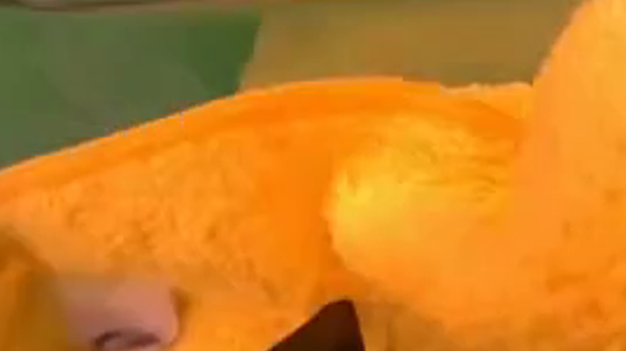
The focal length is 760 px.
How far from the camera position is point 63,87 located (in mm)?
200

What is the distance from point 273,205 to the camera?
5.04 inches

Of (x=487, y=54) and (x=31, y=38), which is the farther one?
(x=31, y=38)

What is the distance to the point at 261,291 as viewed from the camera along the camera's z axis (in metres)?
0.129

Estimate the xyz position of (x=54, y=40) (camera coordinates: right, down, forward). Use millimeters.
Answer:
(-62, -33, 202)

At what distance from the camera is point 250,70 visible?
191mm

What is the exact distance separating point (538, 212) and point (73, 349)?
0.346ft

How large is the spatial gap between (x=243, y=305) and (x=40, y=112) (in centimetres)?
9.5

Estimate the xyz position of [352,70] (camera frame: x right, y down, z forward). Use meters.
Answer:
(0.010, -0.025, 0.186)

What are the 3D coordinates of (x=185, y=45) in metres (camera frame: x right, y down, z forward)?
(-0.030, -0.031, 0.195)

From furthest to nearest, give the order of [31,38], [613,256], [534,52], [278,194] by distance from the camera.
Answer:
[31,38] > [534,52] > [278,194] > [613,256]

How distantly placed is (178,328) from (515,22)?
104mm

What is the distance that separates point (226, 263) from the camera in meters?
0.130

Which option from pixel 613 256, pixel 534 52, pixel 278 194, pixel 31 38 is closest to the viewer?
pixel 613 256

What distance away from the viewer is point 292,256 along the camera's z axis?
0.413ft

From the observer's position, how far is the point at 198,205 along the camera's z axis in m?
0.132

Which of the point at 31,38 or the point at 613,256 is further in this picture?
the point at 31,38

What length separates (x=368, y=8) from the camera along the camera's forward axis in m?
0.186

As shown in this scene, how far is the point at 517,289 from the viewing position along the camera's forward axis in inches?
3.21

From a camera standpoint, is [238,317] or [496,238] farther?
[238,317]

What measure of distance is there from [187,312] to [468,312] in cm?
7.0

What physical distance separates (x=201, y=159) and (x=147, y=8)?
77 millimetres

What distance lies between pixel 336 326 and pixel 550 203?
0.031m
